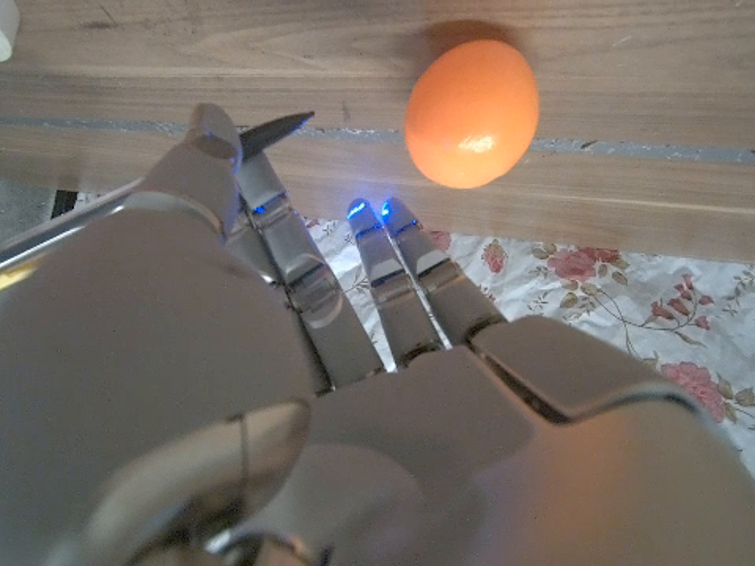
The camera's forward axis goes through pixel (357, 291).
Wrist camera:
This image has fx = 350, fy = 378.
Could you estimate the x, y, z coordinates of the ball relative to the camera? I'd like them in cm, and the axes are x right, y down, z forward.
(6.1, -8.6, 18.5)

